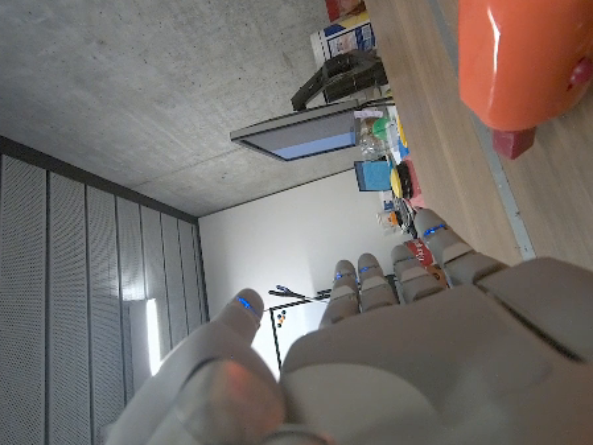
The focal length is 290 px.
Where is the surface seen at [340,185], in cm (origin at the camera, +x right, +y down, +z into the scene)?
(36.1, -27.5, 241.8)

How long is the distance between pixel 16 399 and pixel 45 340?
0.223 meters

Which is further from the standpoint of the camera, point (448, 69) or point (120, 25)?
point (120, 25)

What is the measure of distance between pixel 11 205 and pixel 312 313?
5.508ft

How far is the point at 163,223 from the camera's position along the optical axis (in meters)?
2.245

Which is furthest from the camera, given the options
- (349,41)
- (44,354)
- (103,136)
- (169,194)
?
(169,194)

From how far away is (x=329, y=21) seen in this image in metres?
1.149

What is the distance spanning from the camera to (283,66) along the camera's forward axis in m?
1.308

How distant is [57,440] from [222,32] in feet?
5.595

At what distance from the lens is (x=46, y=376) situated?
1274 mm

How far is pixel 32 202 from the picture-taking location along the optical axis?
140.0 cm

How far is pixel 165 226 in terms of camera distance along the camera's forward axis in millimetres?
2265

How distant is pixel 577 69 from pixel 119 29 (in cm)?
127.3

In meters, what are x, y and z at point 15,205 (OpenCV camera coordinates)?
(-1.263, -0.068, 1.329)

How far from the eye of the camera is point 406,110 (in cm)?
47.7

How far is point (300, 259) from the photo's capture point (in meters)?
2.372

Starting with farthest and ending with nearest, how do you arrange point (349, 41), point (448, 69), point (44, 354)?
point (44, 354)
point (349, 41)
point (448, 69)

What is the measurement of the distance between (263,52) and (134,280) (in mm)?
1469

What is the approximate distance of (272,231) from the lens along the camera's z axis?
8.130ft

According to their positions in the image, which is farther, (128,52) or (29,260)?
(29,260)

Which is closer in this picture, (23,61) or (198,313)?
(23,61)

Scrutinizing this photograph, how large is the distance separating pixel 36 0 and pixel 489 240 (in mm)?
1288

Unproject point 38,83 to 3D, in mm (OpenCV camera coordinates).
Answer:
(-984, -485, 1147)
